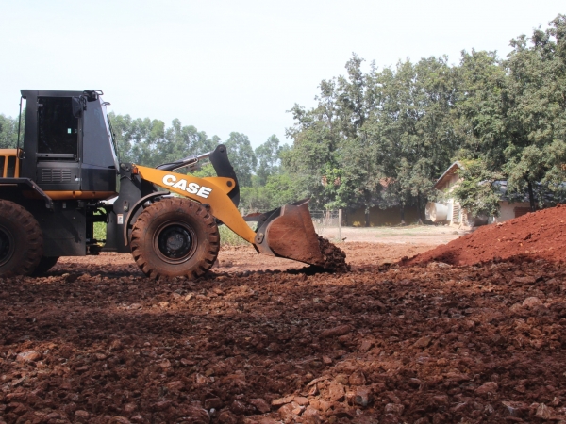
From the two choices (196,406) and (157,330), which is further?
(157,330)

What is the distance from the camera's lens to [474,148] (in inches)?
1193

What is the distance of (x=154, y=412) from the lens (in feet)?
12.2

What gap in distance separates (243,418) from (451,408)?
1.25 m

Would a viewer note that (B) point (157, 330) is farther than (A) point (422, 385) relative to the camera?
Yes

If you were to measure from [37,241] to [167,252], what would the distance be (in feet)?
6.39

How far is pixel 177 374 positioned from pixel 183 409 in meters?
0.68

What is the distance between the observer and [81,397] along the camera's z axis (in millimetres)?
3980

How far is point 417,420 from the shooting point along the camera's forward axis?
352 centimetres

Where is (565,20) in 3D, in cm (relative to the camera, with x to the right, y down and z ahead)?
(1728, -1174, 3694)

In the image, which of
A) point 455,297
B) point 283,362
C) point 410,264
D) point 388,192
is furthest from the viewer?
point 388,192

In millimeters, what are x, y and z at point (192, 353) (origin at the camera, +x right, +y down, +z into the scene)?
(-733, 1156, 4977)

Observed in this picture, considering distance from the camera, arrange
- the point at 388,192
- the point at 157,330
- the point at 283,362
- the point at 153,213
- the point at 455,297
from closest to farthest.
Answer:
the point at 283,362 < the point at 157,330 < the point at 455,297 < the point at 153,213 < the point at 388,192

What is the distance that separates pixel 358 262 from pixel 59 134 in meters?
7.19

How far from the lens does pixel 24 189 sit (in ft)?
31.0

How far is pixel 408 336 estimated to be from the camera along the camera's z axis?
532cm

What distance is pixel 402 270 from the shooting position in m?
9.78

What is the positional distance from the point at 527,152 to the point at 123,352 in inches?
978

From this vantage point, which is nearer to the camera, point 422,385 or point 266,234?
point 422,385

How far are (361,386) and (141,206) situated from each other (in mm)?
6406

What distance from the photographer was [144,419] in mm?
3609

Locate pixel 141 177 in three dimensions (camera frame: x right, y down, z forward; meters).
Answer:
(-2.29, -0.55, 9.87)

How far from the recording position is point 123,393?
4.02 meters
